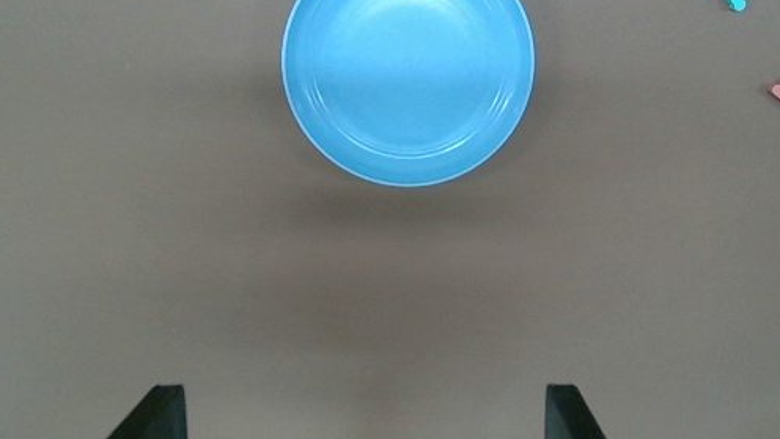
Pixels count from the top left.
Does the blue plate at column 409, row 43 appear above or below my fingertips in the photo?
In the photo, the blue plate at column 409, row 43 is above the fingertips.

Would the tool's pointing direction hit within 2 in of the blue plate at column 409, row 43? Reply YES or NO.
NO

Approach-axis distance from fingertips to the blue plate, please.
Around 13.4 in forward.

